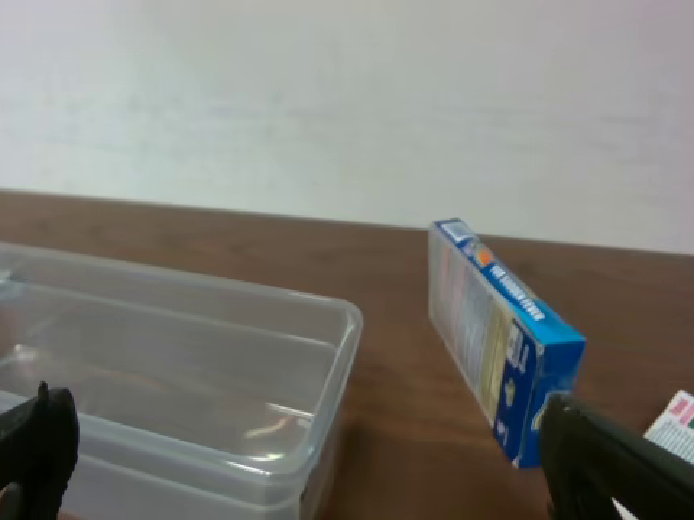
### I want to know how far the surface at [32, 143] is from the camera.
approx. 67.5 cm

### How much greater is the camera distance to the surface at [447, 93] than to the surface at [467, 246]?
approx. 18.9 cm

### How much distance separates the camera from the surface at [188, 410]?
approx. 32.4 cm

### Report the depth value at the surface at [243, 486].
approx. 18.6 cm

### What's the camera's distance to the surface at [249, 228]?
approx. 59.2 cm

### what is distance between the surface at [243, 486] and the surface at [467, 246]
approx. 23.4 cm

### Please report the distance between the lens and the surface at [73, 367].
approx. 35.6 cm

### dist the surface at [73, 367] to the surface at [188, 410]?
approx. 11.3 cm

